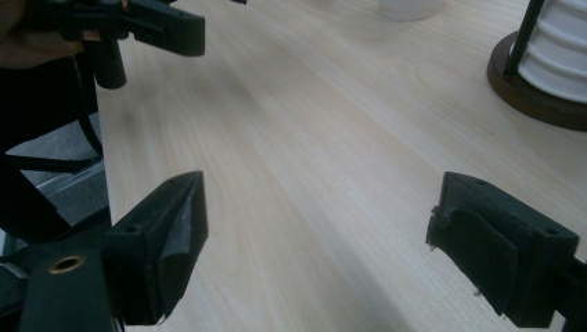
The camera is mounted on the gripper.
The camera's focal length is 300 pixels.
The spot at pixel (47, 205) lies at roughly 44.7 cm from the camera.
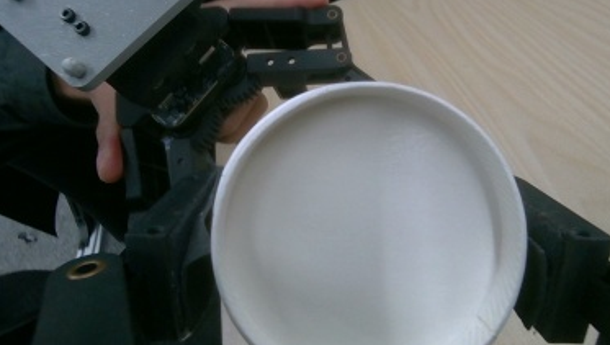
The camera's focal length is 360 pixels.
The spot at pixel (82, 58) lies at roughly 11.1 cm from the camera.
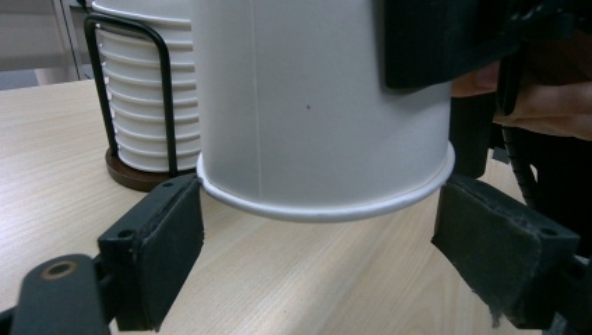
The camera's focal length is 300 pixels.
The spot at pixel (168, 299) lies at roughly 7.4 cm from the camera.
